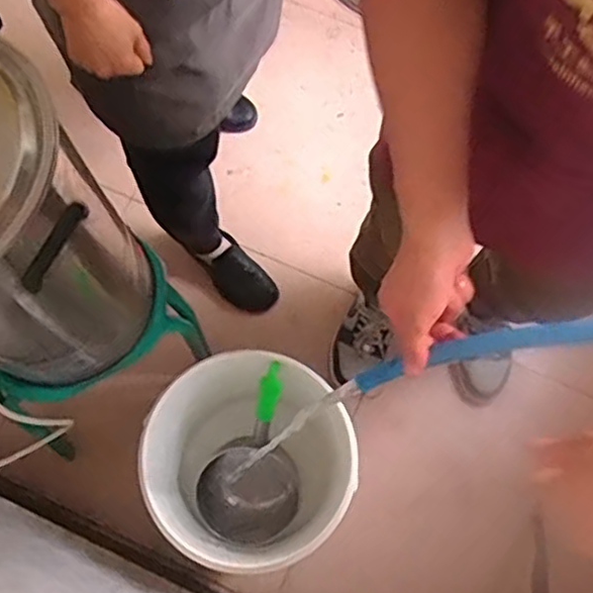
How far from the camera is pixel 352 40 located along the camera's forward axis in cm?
153.5

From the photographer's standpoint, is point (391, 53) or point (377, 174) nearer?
point (391, 53)

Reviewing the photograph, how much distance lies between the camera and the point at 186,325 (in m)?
0.97

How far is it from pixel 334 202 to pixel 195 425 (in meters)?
0.54

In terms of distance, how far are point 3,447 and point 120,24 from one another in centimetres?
87.3

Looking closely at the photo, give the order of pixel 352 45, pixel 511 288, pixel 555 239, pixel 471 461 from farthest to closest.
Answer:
pixel 352 45 → pixel 471 461 → pixel 511 288 → pixel 555 239

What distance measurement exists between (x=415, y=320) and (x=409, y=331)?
1.3 cm

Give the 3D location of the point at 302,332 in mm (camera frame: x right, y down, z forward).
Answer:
(12, 74, 1407)

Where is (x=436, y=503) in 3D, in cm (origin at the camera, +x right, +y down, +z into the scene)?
(26.9, 39.7, 133.7)

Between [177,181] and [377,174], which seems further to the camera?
[177,181]

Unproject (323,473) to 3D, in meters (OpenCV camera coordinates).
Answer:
(0.051, 0.328, 1.291)

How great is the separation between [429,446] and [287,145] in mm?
691

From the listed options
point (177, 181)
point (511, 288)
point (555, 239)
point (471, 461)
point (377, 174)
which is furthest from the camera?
point (471, 461)

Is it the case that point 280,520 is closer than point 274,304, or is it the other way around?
point 280,520

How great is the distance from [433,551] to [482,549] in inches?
3.50

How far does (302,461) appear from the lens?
1.29m

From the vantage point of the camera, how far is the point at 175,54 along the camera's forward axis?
2.760 feet

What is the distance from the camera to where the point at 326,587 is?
4.109 ft

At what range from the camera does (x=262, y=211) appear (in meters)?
1.47

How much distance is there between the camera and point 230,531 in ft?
3.91

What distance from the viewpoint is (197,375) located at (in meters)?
0.99

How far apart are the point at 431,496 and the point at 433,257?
894mm

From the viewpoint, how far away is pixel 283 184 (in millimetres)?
1486
